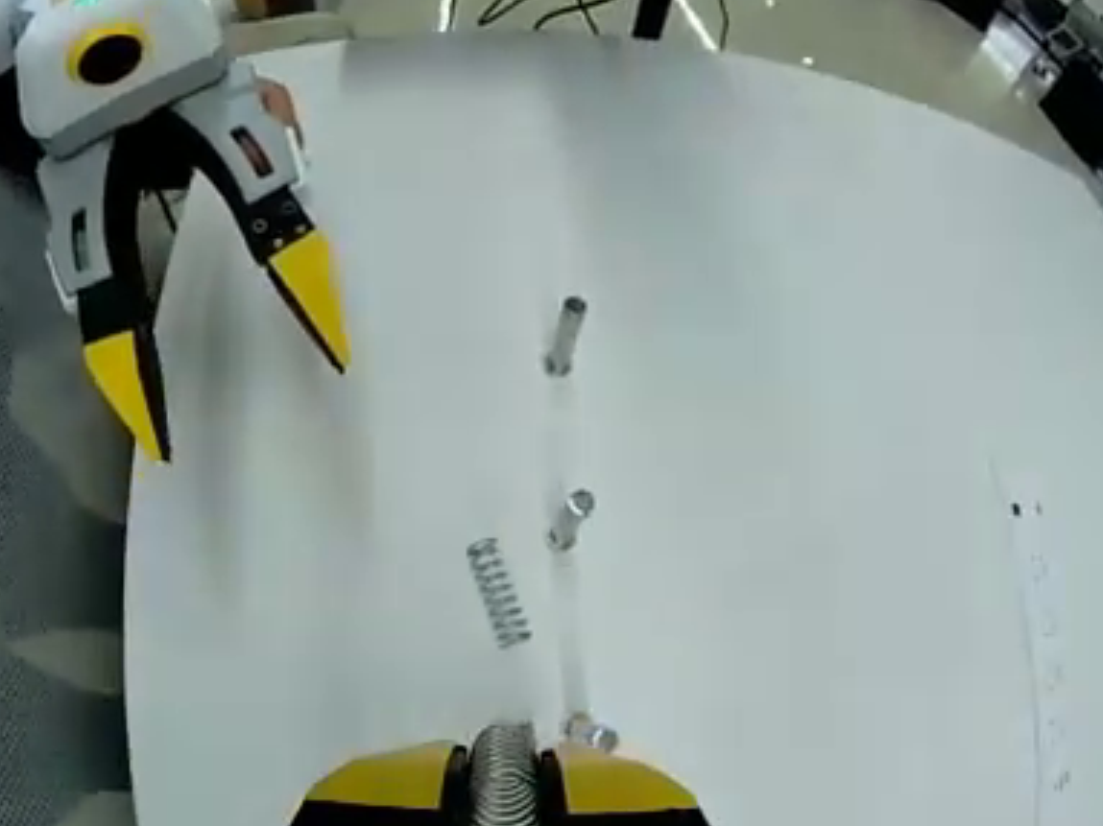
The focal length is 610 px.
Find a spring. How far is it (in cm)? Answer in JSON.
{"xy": [488, 571], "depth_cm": 29.5}
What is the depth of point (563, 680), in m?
0.283
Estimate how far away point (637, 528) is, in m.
0.309
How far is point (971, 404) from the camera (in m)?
0.353
